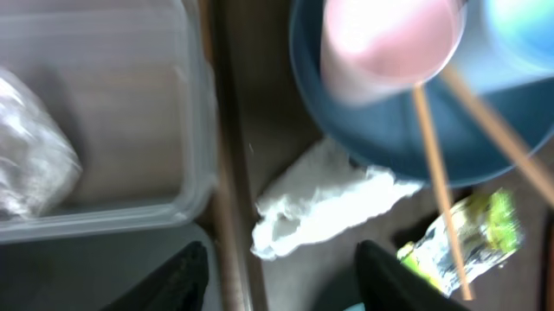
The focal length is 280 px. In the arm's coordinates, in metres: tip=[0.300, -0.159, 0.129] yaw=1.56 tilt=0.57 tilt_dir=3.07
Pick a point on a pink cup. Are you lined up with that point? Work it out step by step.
Pink cup: at (391, 38)
Spot straight below the gripper: (271, 219)
Error right in the picture: about 0.069 m
Error up in the picture: about 0.112 m
Picture right, in the arm's axes = (cos(yaw), sin(yaw)) = (cos(1.56), sin(1.56)) = (0.011, 1.000)
Picture up, in the arm's axes = (-sin(yaw), cos(yaw)) = (-1.000, 0.011)
Move = error right * picture right + error up * picture up = 0.069 * (0.011, 1.000) + 0.112 * (-1.000, 0.011) = (-0.111, 0.070) m
Goal = tip + move = (0.300, -0.159) + (-0.111, 0.070) = (0.189, -0.089) m
Length of the move = sqrt((-0.111)^2 + 0.070^2) = 0.131 m
Lined up (within 0.02 m)? 0.131 >= 0.02, so no
